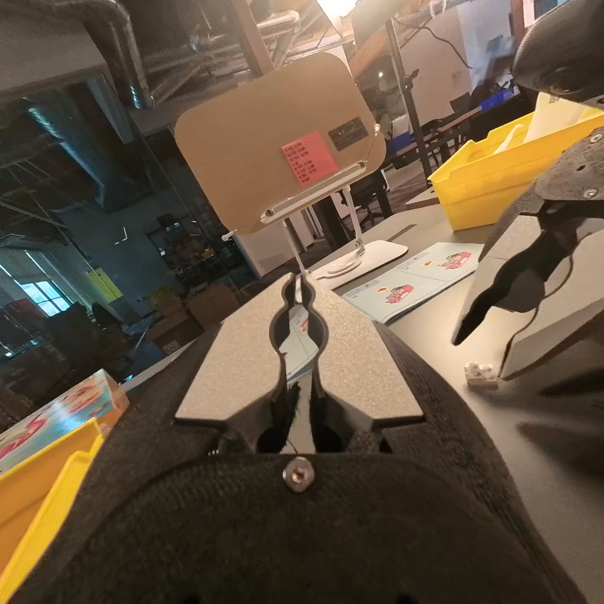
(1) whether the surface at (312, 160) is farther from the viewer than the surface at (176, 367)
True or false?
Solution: true
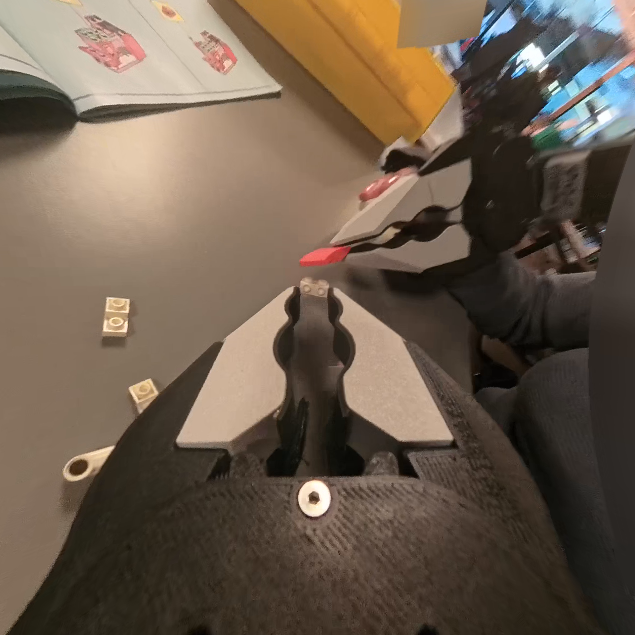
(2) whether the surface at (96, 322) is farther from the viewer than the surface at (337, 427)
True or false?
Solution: false
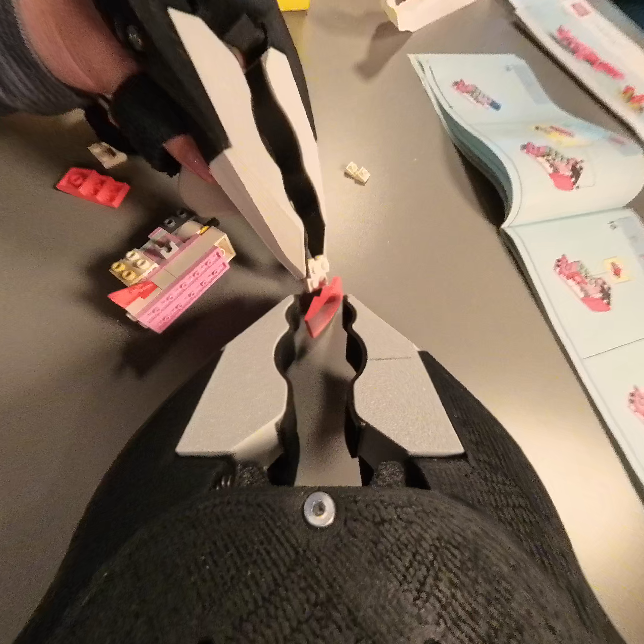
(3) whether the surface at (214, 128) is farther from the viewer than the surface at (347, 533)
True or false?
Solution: true
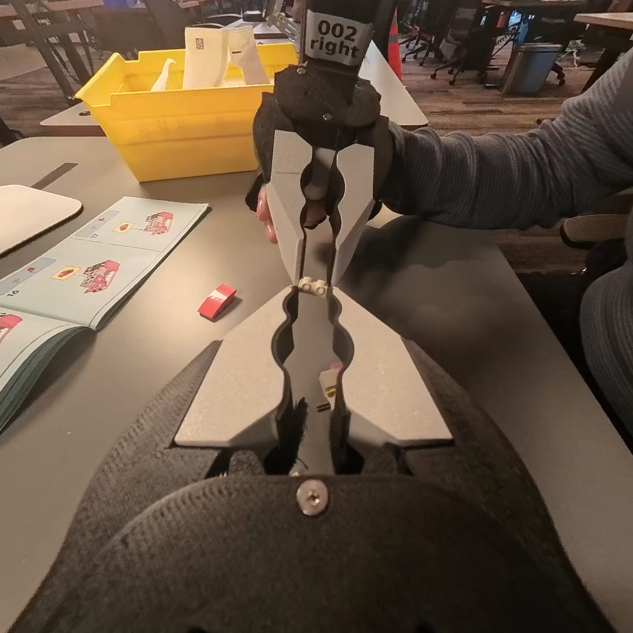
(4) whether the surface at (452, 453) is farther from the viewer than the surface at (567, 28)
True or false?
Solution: false
